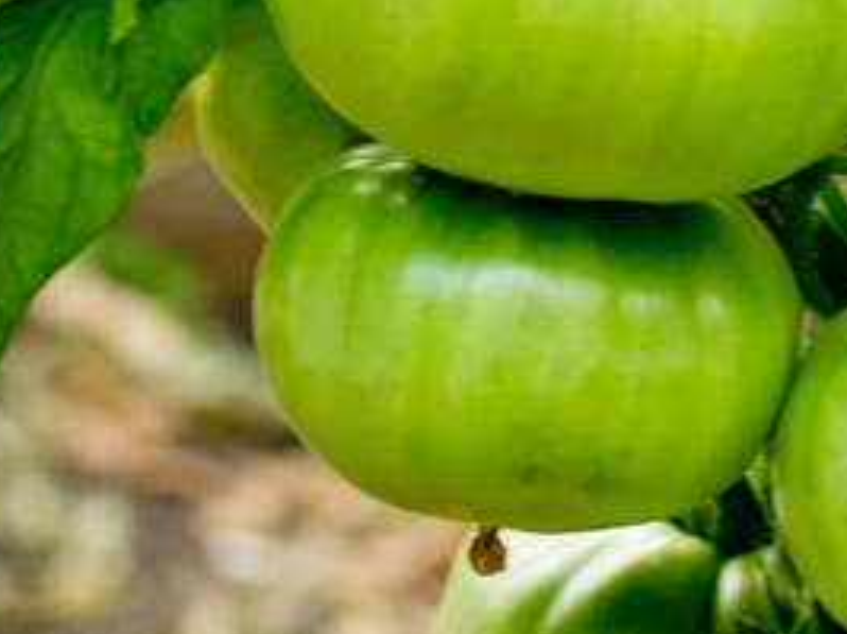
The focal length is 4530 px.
What's the range from the camera to the unripe green tomato at pixel (523, 345)? No need to be exact.
597 millimeters
Tell me the actual length of the unripe green tomato at pixel (523, 345). No need to be exact.
71 millimeters
